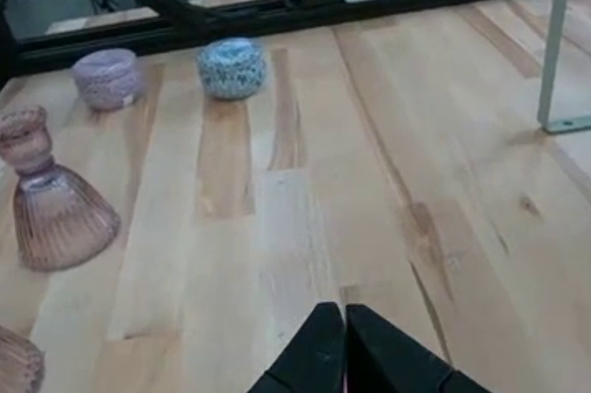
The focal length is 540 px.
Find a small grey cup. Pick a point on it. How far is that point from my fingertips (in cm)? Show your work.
Where the fingertips would meet: pixel (353, 333), depth ≈ 10.9 cm
Small grey cup: pixel (231, 67), depth ≈ 47.5 cm
Forward = object depth - fingertip depth = 47.5 - 10.9 = 36.6 cm
Right of the fingertips ≈ -7.1 cm
Down from the fingertips ≈ -17.2 cm
Straight-line distance = sqrt(forward^2 + right^2 + down^2) = sqrt(36.6^2 + (-7.1)^2 + (-17.2)^2) = 41.1 cm
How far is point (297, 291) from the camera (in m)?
0.307
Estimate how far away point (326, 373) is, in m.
0.074
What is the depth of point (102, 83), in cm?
49.5
